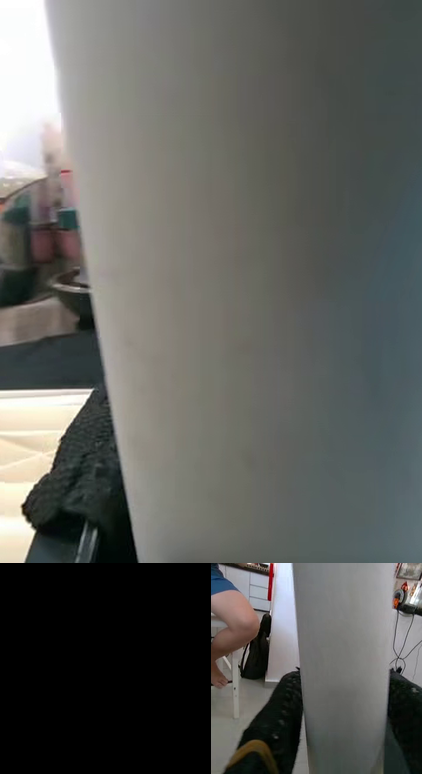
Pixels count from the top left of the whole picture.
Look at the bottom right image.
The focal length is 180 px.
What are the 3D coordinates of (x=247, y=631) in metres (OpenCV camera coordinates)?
(-0.327, -0.178, 0.859)

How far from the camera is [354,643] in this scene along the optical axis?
57mm

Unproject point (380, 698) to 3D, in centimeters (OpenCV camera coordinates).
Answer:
(2.4, 1.1, 6.5)

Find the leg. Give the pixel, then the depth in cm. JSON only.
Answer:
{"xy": [343, 664], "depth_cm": 5.8}

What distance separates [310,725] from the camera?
6.9 centimetres

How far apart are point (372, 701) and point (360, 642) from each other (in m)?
0.022

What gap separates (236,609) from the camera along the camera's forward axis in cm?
82.2

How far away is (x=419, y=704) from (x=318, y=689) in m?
0.038

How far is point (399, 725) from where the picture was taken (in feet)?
0.227

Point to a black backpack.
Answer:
[258,655]

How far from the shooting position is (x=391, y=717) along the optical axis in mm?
74

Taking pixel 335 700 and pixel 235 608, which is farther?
pixel 235 608

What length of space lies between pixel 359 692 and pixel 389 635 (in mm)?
23

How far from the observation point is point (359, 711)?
0.205ft

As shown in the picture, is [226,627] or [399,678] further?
[226,627]

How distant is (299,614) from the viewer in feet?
0.201

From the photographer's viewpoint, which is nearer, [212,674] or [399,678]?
[399,678]

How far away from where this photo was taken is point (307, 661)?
0.063 meters
